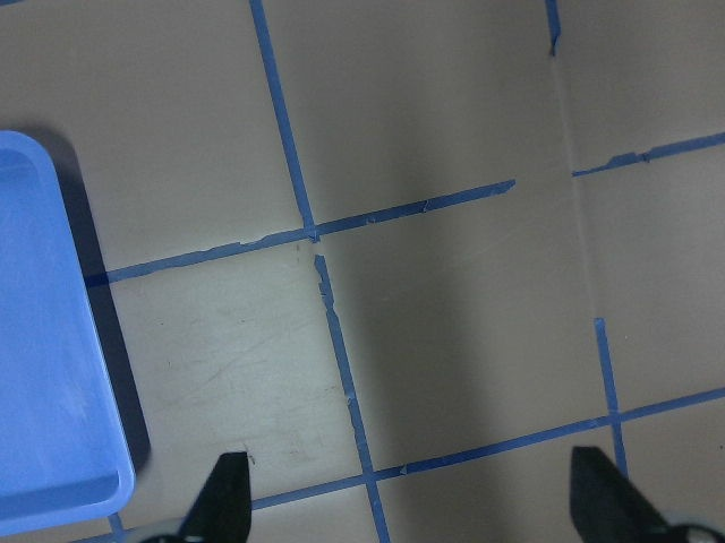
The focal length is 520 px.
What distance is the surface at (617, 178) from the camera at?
46.9 cm.
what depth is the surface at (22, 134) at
41.0 cm.
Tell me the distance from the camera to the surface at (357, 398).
48.4 cm.
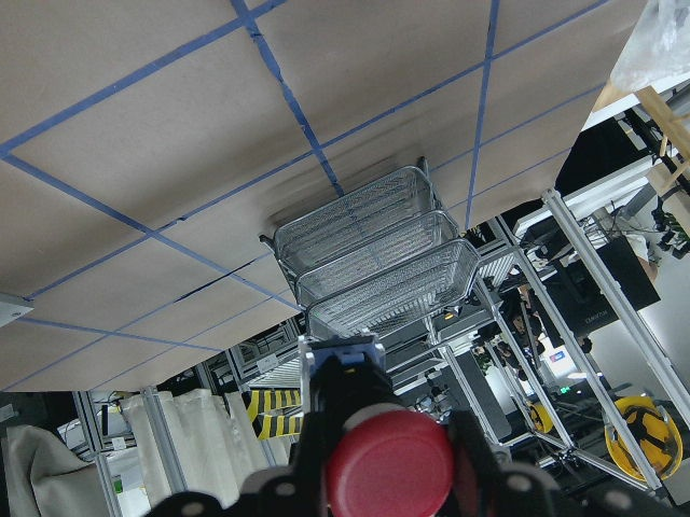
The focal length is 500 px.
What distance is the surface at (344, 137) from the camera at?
63.5 cm.
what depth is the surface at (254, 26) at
41.9 cm.
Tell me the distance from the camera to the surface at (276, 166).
62.9 cm.
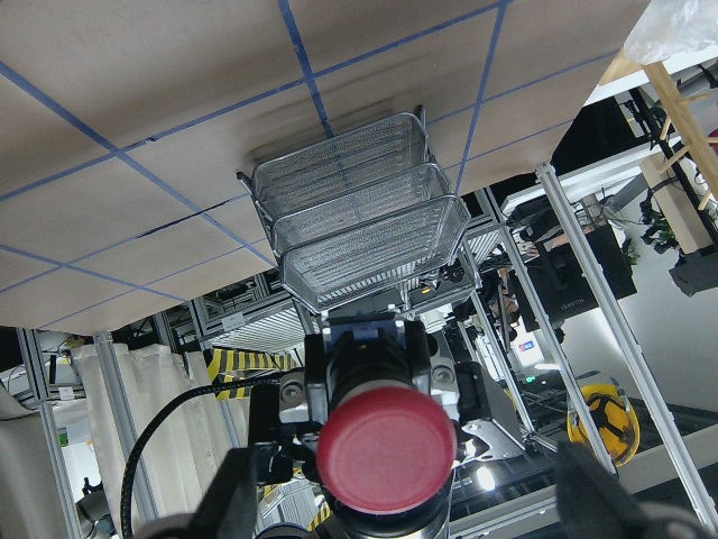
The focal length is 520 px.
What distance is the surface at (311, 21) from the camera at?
51.5 cm.
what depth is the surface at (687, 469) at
104.4 cm.
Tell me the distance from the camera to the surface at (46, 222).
70.4 cm.
